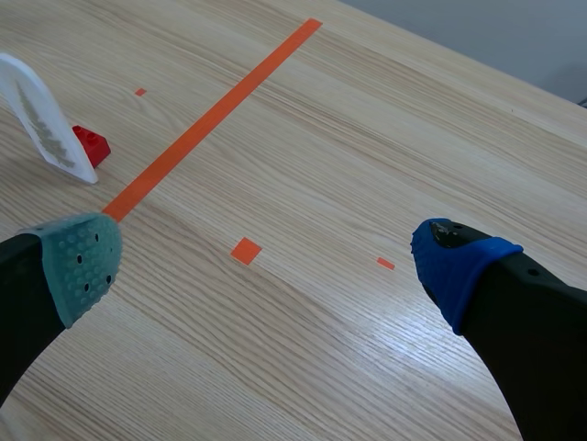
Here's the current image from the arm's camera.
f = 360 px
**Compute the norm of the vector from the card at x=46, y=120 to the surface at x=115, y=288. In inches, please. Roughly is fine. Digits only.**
5

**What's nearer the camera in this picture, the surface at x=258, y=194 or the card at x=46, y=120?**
card at x=46, y=120

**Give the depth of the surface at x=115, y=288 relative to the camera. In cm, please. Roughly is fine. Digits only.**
28

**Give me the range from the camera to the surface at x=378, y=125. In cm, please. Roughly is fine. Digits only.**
39

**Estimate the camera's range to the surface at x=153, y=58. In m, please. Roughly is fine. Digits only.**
0.40

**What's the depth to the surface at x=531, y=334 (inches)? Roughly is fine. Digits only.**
3

